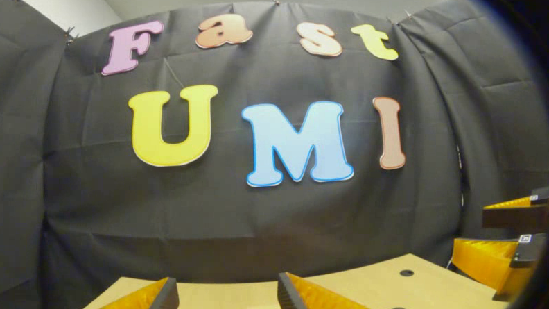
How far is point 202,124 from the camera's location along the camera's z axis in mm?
792

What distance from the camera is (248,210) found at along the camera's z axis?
2.504 feet

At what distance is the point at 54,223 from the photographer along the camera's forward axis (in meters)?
0.57

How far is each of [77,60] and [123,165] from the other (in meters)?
0.80

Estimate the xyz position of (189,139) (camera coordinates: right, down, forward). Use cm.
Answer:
(-30.9, -6.6, 77.2)

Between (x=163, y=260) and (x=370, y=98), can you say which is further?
(x=370, y=98)

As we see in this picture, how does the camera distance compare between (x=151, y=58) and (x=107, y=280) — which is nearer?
(x=107, y=280)

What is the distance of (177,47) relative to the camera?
2.765 ft

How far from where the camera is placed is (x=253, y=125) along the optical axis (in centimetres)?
80.3

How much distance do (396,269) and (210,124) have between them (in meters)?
0.99

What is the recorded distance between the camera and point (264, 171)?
780 millimetres

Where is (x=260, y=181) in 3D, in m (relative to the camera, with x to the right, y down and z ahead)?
(-0.049, 0.107, 0.771)

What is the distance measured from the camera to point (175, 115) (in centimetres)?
78.6

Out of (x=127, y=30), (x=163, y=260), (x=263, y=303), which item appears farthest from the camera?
(x=127, y=30)

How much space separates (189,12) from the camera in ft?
2.95

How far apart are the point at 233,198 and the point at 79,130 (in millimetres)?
773

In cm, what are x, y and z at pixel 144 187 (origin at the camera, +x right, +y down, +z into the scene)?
(-47.9, 13.1, 71.2)

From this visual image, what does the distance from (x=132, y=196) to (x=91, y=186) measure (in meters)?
0.21

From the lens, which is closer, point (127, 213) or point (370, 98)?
point (127, 213)

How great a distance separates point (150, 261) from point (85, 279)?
15.57 inches

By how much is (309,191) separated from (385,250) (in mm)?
481

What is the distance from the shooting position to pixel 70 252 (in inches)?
22.13

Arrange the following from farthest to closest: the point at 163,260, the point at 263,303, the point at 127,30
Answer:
the point at 127,30
the point at 163,260
the point at 263,303
